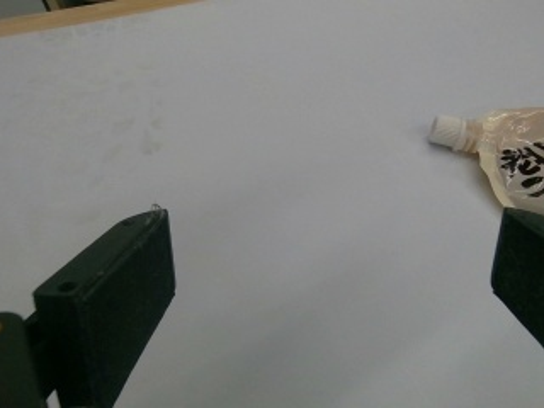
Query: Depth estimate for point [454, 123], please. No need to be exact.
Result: approx. 21 centimetres
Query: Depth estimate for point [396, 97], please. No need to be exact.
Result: approx. 26 centimetres
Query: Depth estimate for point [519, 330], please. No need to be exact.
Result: approx. 15 centimetres
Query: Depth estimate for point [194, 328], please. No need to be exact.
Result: approx. 15 centimetres
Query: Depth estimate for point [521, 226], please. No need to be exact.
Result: approx. 8 centimetres
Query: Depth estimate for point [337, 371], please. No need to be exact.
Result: approx. 14 centimetres
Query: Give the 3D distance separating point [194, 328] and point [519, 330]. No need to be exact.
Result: approx. 14 centimetres
